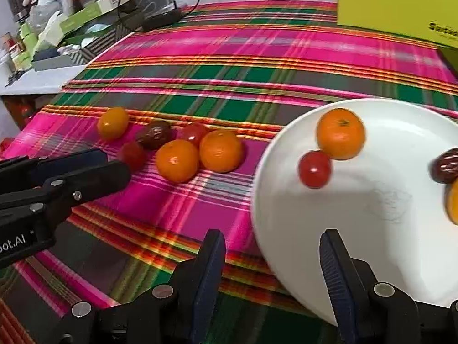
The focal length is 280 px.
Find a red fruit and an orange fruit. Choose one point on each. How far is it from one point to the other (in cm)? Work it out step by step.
Red fruit: at (316, 165), depth ≈ 19.5 cm
Orange fruit: at (341, 132), depth ≈ 20.3 cm
Gap in the image plane ≈ 3.2 cm
Depth gap = 20.3 − 19.5 = 0.8 cm
Straight-line distance = √(gap in the image plane² + depth gap²) = √(3.2² + 0.8²) = 3.3 cm
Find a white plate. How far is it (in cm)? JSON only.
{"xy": [382, 198], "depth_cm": 19.2}
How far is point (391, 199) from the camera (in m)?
0.19
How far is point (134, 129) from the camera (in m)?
0.28
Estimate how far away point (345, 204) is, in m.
0.19
